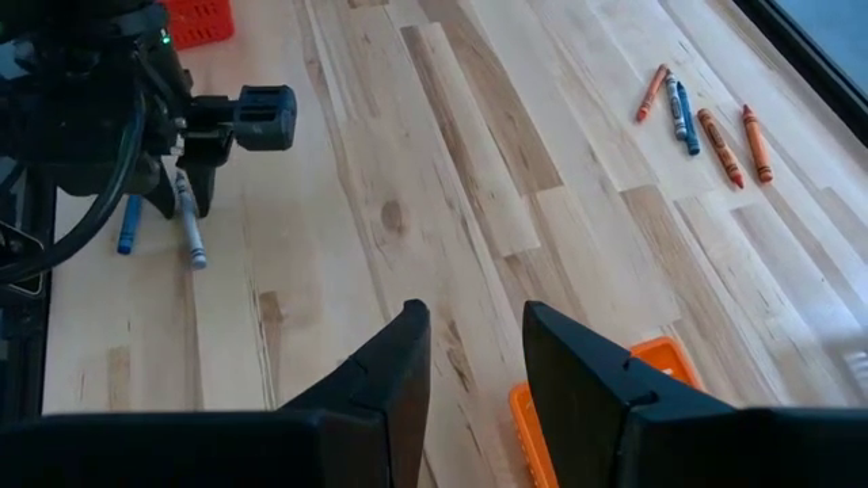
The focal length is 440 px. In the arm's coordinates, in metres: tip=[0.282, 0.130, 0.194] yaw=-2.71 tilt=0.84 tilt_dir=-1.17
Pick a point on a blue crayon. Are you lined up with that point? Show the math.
Blue crayon: at (125, 250)
Where the gripper would land if lowered vertically: (448, 413)
Offset right in the image ~ -0.241 m
Offset up in the image ~ 0.110 m
Image right, in the arm's axes = (cos(yaw), sin(yaw)) = (cos(-2.71), sin(-2.71)) = (-0.908, -0.418)
Image up, in the arm's axes = (-sin(yaw), cos(yaw)) = (0.418, -0.908)
Move = offset right * image right + offset up * image up = -0.241 * (-0.908, -0.418) + 0.110 * (0.418, -0.908) = (0.265, 0.001) m
New position = tip + move = (0.282, 0.130) + (0.265, 0.001) = (0.547, 0.131) m
Length of the move = sqrt(0.265**2 + 0.001**2) = 0.265 m
Lined up (within 0.02 m)? 0.265 >= 0.02, so no
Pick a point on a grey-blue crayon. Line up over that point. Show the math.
Grey-blue crayon: at (185, 197)
Where the gripper would land if lowered vertically: (448, 413)
Offset right in the image ~ -0.210 m
Offset up in the image ~ 0.158 m
Image right, in the arm's axes = (cos(yaw), sin(yaw)) = (cos(-2.71), sin(-2.71)) = (-0.908, -0.418)
Image up, in the arm's axes = (-sin(yaw), cos(yaw)) = (0.418, -0.908)
Move = offset right * image right + offset up * image up = -0.210 * (-0.908, -0.418) + 0.158 * (0.418, -0.908) = (0.257, -0.056) m
New position = tip + move = (0.282, 0.130) + (0.257, -0.056) = (0.539, 0.074) m
Length of the move = sqrt(0.257**2 + (-0.056)**2) = 0.263 m
Lined up already (within 0.02 m)? 0.263 >= 0.02, so no
